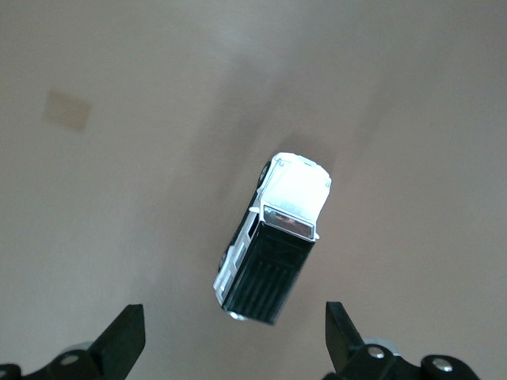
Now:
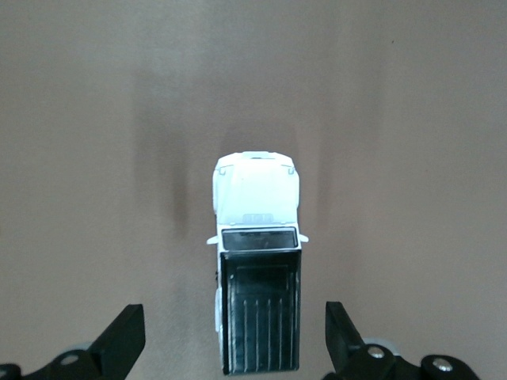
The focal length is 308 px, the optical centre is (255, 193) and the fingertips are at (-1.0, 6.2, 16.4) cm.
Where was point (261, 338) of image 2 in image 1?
[259, 292]
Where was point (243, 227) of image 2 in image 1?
[279, 210]
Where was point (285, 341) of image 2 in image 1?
[274, 302]
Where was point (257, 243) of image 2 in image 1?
[285, 224]
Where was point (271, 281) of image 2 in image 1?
[285, 255]
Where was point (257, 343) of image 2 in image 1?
[255, 295]
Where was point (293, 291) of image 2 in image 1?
[296, 268]
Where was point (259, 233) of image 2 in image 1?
[288, 219]
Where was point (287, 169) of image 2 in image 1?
[326, 182]
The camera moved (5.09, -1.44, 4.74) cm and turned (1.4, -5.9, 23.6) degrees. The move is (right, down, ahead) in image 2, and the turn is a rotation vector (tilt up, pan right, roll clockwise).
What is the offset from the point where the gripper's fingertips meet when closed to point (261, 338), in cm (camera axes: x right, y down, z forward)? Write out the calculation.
Same point in image 1: (259, 292)
Lens distortion: small
Corrected for the turn = (259, 292) rotated by (-1.4, 5.9, -23.6) degrees = (332, 285)
Shift in x = 332 - 261 = 71 px
Pixels from centre = 332 - 255 = 77 px
Depth = (focal length · move right - pixels from centre · move ahead) / shift = (308 · 5.09 - 77 · 4.74) / 71 = (1567.72 - 364.98) / 71 = 1202.74 / 71 = 16.9 cm
Right of the camera = (x - centre x) · depth / focal length = (261 - 255) · 16.9 / 308 = 0.3 cm
Down from the camera = (y - centre y) · depth / focal length = (338 - 193) · 16.9 / 308 = 8.0 cm
From the fingertips = (right, down, depth) - fingertips = (0.3, 8.0, 16.9) - (-1.0, 6.2, 16.4) = (1.3, 1.8, 0.5) cm
Between the fingers? no
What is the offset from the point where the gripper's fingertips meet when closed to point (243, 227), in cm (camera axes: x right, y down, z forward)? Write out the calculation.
Same point in image 1: (279, 210)
Lens distortion: small
Corrected for the turn = (279, 210) rotated by (-1.4, 5.9, -23.6) degrees = (317, 200)
Shift in x = 317 - 243 = 74 px
Pixels from centre = 317 - 255 = 62 px
Depth = (focal length · move right - pixels from centre · move ahead) / shift = (308 · 5.09 - 62 · 4.74) / 74 = (1567.72 - 293.88) / 74 = 1273.84 / 74 = 17.2 cm
Right of the camera = (x - centre x) · depth / focal length = (243 - 255) · 17.2 / 308 = -0.7 cm
Down from the camera = (y - centre y) · depth / focal length = (227 - 193) · 17.2 / 308 = 1.9 cm
From the fingertips = (right, down, depth) - fingertips = (-0.7, 1.9, 17.2) - (-1.0, 6.2, 16.4) = (0.3, -4.3, 0.8) cm
Between the fingers? no
